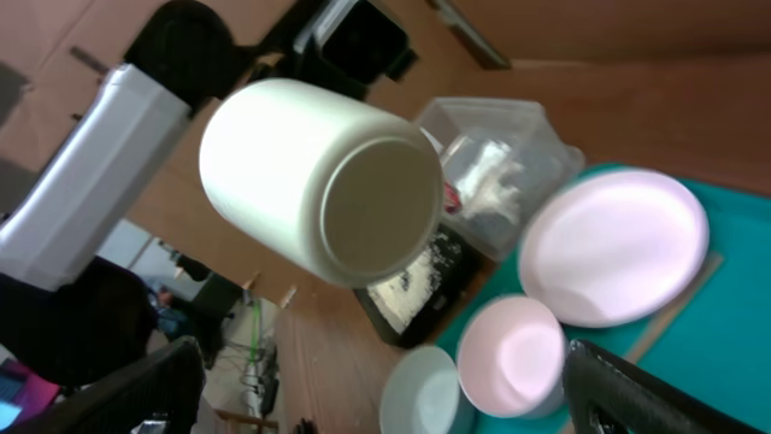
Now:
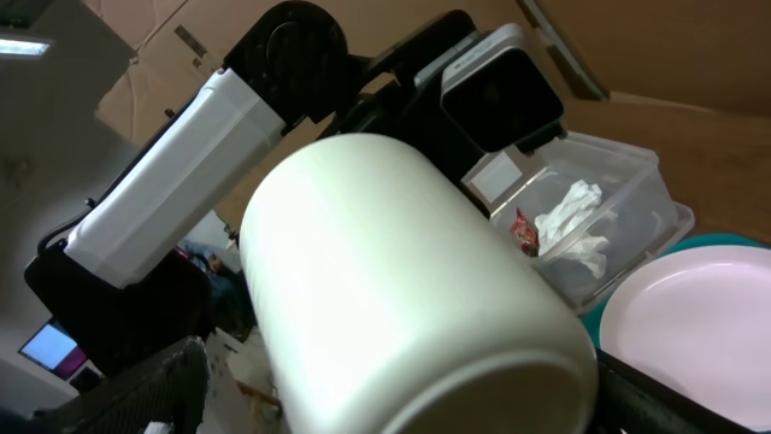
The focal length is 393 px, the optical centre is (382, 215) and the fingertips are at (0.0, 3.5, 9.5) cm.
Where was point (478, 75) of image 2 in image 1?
[341, 26]
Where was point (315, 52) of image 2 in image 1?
[204, 40]
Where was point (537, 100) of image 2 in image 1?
[390, 35]
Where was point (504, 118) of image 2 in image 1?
[367, 54]
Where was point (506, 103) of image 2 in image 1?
[367, 42]
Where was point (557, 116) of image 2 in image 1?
[406, 45]
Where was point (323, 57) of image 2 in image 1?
[212, 43]
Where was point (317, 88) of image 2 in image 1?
[212, 71]
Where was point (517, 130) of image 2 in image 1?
[379, 61]
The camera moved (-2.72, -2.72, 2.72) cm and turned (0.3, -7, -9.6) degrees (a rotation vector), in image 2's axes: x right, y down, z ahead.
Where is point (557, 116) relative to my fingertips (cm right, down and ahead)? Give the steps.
Match in image 1: (406, 45)
Lens distortion: small
Without the rotation = (406, 45) rotated by (-0.3, 7, 9.6) degrees = (483, 55)
Parallax in x = 483 − 557 = -74 px
Pixels from centre = 483 − 382 = 101 px
Depth = (focal length × move right − pixels from centre × move ahead) / parallax = (393 × (-2.72) − 101 × 2.72) / (-74) = (-1068.96 − 274.72) / (-74) = -1343.68 / (-74) = 18.2 cm
Right of the camera = (x − centre x) × depth / focal length = (557 − 382) × 18.2 / 393 = 8.1 cm
Down from the camera = (y − centre y) × depth / focal length = (116 − 215) × 18.2 / 393 = -4.6 cm
From the fingertips = (right, down, depth) − fingertips = (8.1, -4.6, 18.2) − (0.0, 3.5, 9.5) = (8.1, -8.1, 8.7) cm
Between the fingers? no
